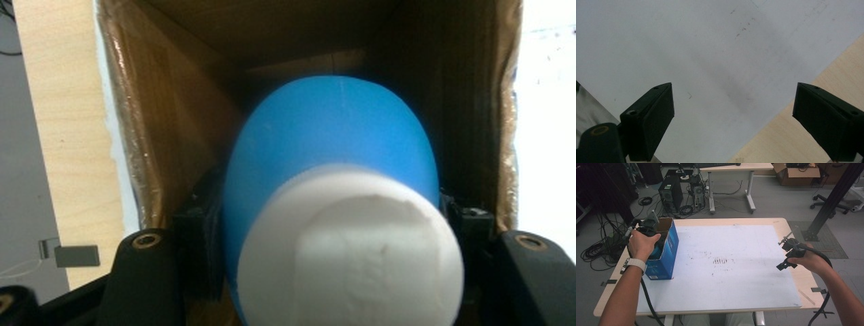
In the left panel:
From the viewpoint of this photo, the white cap at column 350, row 258 is 6 cm away.
The 3D distance between the white cap at column 350, row 258 and the point at column 506, row 85 comes to 6 cm.
The depth of the point at column 159, row 99 is 9 cm.
When the point at column 429, row 98 and the point at column 196, row 246 are compared by camera distance, the farther is the point at column 429, row 98.
Between the point at column 506, row 85 and the point at column 69, row 200, the one lying at greater depth is the point at column 69, row 200.
The camera is separated from the point at column 188, row 125 by 11 cm.
Measured in 3D, the distance from the point at column 69, row 200 to the point at column 476, row 97 is 33 cm.
